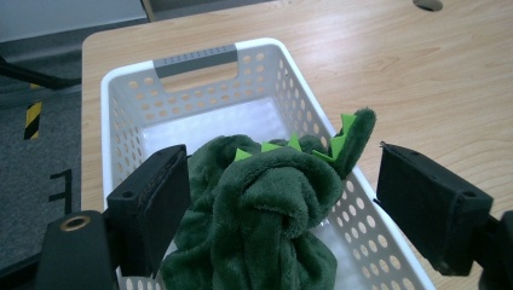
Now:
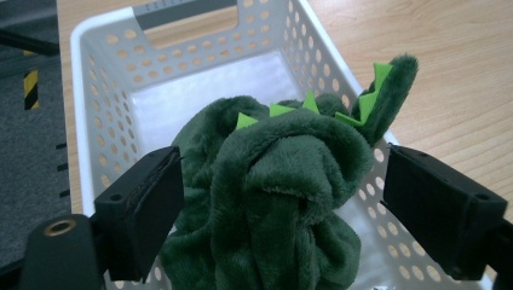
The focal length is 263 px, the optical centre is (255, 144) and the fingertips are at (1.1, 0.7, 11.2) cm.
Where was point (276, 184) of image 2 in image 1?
[265, 203]
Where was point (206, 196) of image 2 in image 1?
[205, 218]
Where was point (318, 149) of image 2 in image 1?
[298, 177]
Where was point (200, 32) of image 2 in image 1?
[205, 79]
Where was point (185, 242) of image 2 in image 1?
[186, 256]
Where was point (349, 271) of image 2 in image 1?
[325, 284]
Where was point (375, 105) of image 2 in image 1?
[344, 146]
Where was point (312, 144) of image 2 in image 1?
[293, 173]
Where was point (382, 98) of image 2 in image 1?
[349, 140]
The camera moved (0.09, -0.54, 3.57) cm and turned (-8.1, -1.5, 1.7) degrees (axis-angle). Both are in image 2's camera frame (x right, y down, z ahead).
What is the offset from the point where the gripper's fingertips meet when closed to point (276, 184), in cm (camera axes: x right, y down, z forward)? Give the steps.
Same point in image 1: (265, 203)
Lens distortion: small
With the camera's turn undone = (265, 203) rotated by (8.1, 1.5, -1.7) degrees = (273, 165)
Parallax in y = 165 - 184 = -19 px
Pixels from centre = 165 - 144 = 21 px
Depth = (focal length * move down - pixels from centre * move ahead) / parallax = (263 * (-0.54) - 21 * 3.57) / (-19) = (-142.02 - 74.97) / (-19) = -216.99 / (-19) = 11.4 cm
Right of the camera = (x - centre x) * depth / focal length = (276 - 255) * 11.4 / 263 = 0.9 cm
Down from the camera = (y - centre y) * depth / focal length = (184 - 144) * 11.4 / 263 = 1.7 cm
Offset = (right, down, depth) - fingertips = (0.9, 1.7, 11.4) - (1.1, 0.7, 11.2) = (-0.2, 1.0, 0.2) cm
Between the fingers? maybe
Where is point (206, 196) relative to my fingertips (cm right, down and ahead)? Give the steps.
Same point in image 1: (205, 218)
Lens distortion: small
With the camera's turn undone = (205, 218) rotated by (8.1, 1.5, -1.7) degrees = (215, 180)
Parallax in y = 180 - 196 = -16 px
Pixels from centre = 180 - 144 = 36 px
Depth = (focal length * move down - pixels from centre * move ahead) / parallax = (263 * (-0.54) - 36 * 3.57) / (-16) = (-142.02 - 128.52) / (-16) = -270.54 / (-16) = 16.9 cm
Right of the camera = (x - centre x) * depth / focal length = (206 - 255) * 16.9 / 263 = -3.1 cm
Down from the camera = (y - centre y) * depth / focal length = (196 - 144) * 16.9 / 263 = 3.3 cm
Offset = (right, down, depth) - fingertips = (-3.1, 3.3, 16.9) - (1.1, 0.7, 11.2) = (-4.2, 2.6, 5.7) cm
Between the fingers? no
